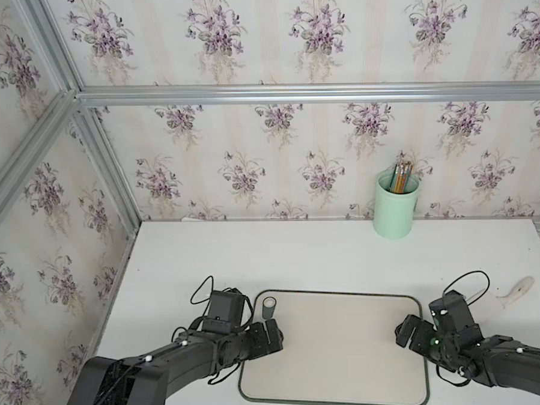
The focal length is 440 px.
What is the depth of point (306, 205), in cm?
124.0
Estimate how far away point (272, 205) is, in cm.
123.6
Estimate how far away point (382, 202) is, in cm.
111.1
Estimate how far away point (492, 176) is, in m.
1.186
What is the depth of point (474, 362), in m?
0.688
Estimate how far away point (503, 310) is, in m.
1.043
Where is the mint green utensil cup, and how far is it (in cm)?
(394, 212), 114.0 cm
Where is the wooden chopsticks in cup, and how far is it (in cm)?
(402, 172), 110.7 cm
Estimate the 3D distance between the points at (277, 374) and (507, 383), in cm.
47.2
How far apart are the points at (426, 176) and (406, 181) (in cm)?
8.6
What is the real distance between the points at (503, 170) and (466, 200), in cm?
12.3
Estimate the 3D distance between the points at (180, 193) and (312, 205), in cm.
36.4
